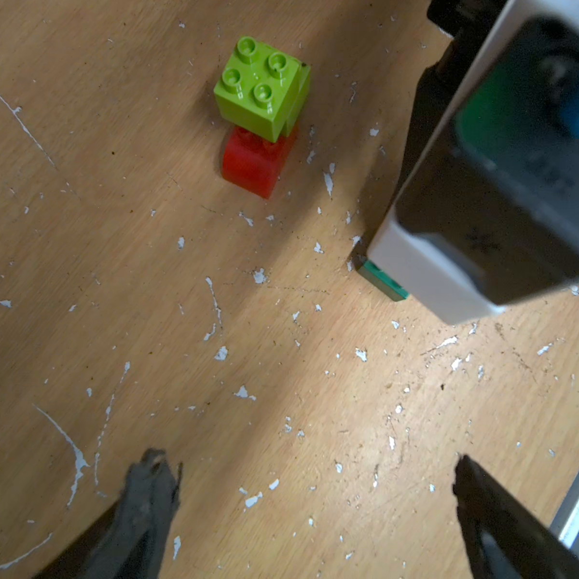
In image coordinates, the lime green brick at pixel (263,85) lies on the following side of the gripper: left.
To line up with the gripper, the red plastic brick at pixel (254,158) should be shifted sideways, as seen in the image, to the right.
